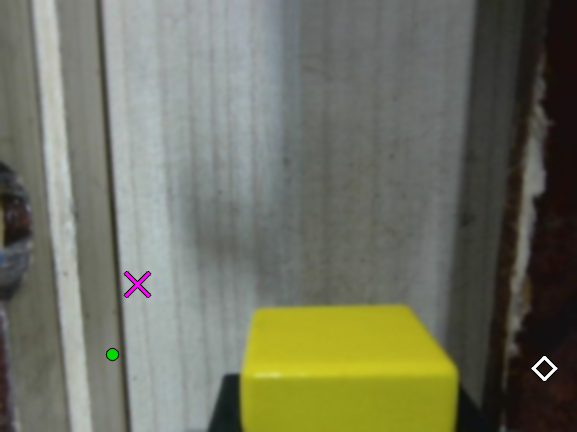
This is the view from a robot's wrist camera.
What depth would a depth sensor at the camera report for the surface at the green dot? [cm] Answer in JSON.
{"estimate_cm": 21}
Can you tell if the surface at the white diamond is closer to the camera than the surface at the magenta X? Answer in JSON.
{"estimate": true}
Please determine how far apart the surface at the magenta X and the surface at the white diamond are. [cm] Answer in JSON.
{"estimate_cm": 15}
